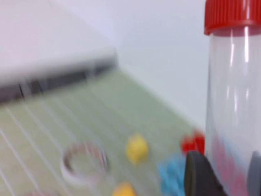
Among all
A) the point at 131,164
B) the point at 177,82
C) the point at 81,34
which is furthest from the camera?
the point at 81,34

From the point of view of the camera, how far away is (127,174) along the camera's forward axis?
1.659 ft

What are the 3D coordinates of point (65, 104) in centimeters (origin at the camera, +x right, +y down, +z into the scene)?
(-16.1, 0.8, 64.6)

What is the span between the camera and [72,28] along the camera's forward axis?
862 millimetres

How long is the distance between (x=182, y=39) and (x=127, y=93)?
0.779 feet

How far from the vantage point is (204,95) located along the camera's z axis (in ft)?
1.988

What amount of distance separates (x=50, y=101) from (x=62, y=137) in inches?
5.22

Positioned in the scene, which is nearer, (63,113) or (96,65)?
(63,113)

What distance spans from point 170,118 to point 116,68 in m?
0.255

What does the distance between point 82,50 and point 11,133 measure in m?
0.328

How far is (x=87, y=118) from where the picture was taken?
61.7cm

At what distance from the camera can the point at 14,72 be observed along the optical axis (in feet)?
1.941

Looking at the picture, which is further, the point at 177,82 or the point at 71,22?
the point at 71,22

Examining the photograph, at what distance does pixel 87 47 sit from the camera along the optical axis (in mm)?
771

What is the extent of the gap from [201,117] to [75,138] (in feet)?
1.054

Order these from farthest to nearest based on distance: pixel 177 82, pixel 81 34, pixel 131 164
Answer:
pixel 81 34 → pixel 177 82 → pixel 131 164

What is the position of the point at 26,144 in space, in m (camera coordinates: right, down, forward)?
(-0.211, 0.090, 0.518)

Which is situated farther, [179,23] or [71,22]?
[71,22]

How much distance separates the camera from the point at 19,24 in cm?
81.3

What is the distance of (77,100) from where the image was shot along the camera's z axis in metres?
0.668

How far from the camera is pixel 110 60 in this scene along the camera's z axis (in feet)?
2.574

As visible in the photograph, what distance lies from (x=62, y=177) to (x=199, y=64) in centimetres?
38.9

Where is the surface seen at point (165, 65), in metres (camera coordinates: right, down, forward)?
(0.101, -0.095, 0.662)
